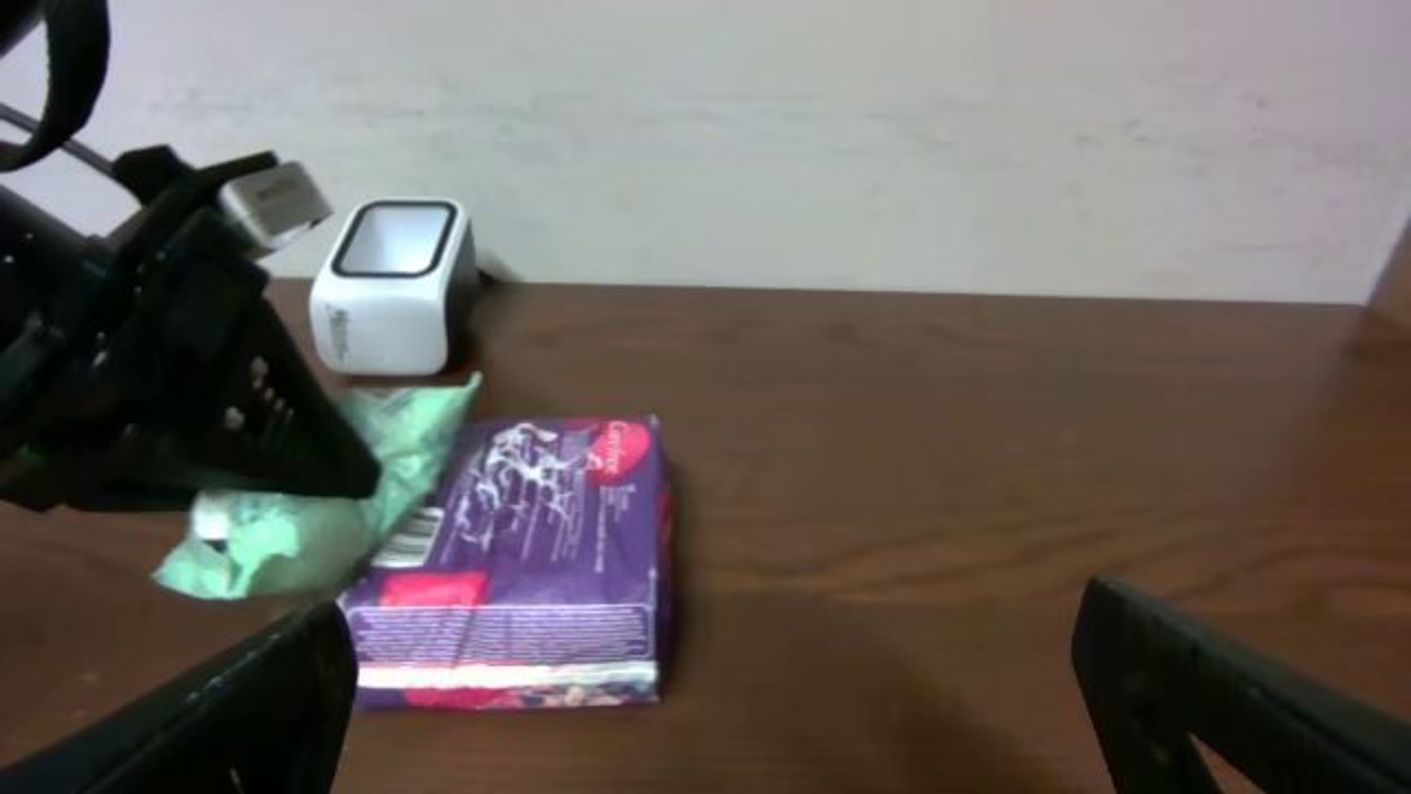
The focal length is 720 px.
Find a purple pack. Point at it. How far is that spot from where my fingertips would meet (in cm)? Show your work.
Where the fingertips would meet: pixel (697, 657), depth ≈ 9.5 cm
Purple pack: pixel (508, 603), depth ≈ 24.3 cm
Forward = object depth - fingertip depth = 24.3 - 9.5 = 14.8 cm
Right of the fingertips ≈ -6.5 cm
Down from the fingertips ≈ 3.6 cm
Straight-line distance = √(forward² + right² + down²) = √(14.8² + (-6.5)² + 3.6²) = 16.6 cm
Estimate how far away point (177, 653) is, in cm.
28.8
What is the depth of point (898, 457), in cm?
40.5
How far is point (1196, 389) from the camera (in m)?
0.470
